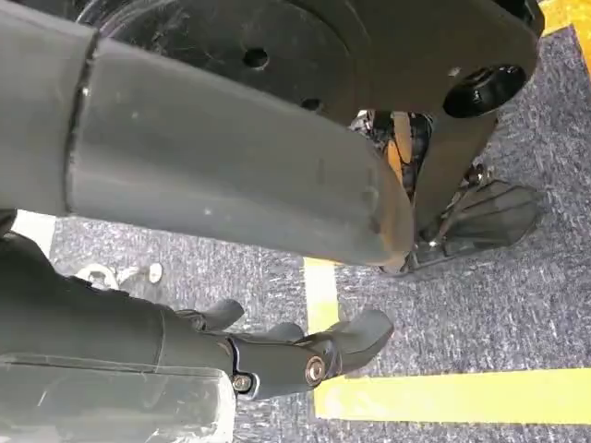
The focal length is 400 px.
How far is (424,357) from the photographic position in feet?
2.077

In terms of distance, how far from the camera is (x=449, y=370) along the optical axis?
60.9 cm

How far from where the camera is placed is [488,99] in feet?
0.940

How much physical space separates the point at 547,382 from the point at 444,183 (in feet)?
1.108

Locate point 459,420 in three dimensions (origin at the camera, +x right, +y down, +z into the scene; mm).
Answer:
(240, 292, 585)

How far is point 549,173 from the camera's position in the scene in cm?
59.6

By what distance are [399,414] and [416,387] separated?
52mm

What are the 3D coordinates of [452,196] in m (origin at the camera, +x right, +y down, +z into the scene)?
(0.176, -0.029, 0.453)

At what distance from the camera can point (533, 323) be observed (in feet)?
1.845

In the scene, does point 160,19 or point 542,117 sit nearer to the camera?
point 160,19

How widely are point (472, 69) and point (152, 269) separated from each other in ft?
3.073

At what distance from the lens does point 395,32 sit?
207 millimetres

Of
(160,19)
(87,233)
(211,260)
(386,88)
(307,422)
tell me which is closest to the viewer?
(160,19)

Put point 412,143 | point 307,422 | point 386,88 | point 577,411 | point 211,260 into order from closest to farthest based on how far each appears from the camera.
point 386,88 → point 412,143 → point 577,411 → point 307,422 → point 211,260

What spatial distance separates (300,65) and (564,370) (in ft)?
1.905

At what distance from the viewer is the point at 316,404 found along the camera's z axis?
2.347 feet

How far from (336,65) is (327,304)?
633mm

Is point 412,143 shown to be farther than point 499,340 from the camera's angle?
No

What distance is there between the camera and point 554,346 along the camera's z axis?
543 mm

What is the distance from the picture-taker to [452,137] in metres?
0.333

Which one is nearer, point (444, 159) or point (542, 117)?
point (444, 159)

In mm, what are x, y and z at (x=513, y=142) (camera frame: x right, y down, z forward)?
(343, -124, 633)

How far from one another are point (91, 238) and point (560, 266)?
3.853ft
